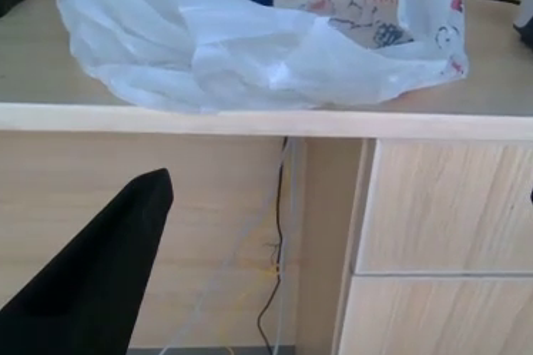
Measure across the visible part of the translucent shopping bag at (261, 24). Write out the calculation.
Physical size ≈ 28.9 cm
Edges: (64, 24), (465, 24)
Size in pixels = 465 − 64 = 401 px
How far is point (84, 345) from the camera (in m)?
0.08
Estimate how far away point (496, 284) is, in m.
0.38
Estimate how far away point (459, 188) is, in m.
0.32
